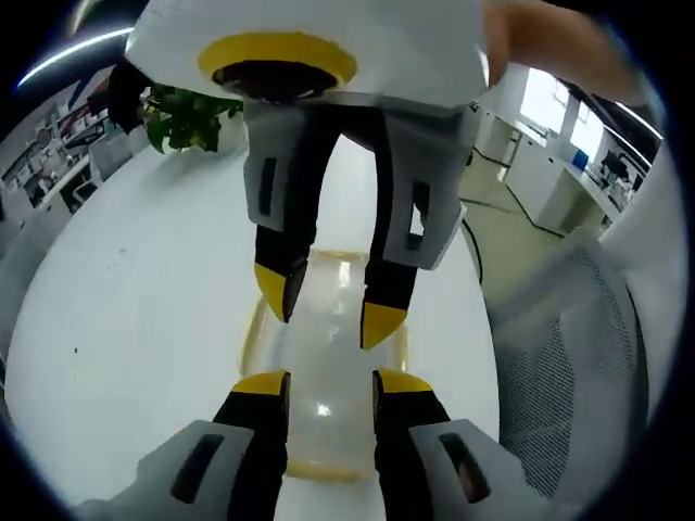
Question: Camera-to-container at x=326, y=368 range (centimeters)? Digits only.
Answer: 20.9

Question: Camera-to-spot at x=293, y=303 range (centimeters)? Digits only.
Answer: 13.8

Question: Camera-to-spot at x=340, y=457 range (centimeters)? Digits only.
Answer: 15.1

Question: Camera-to-spot at x=419, y=166 range (centimeters)? Digits only.
Answer: 7.1

Question: Camera-to-spot at x=250, y=164 range (centimeters)? Digits only.
Answer: 9.0

Question: Camera-to-spot at x=254, y=314 range (centimeters)? Digits only.
Answer: 24.2

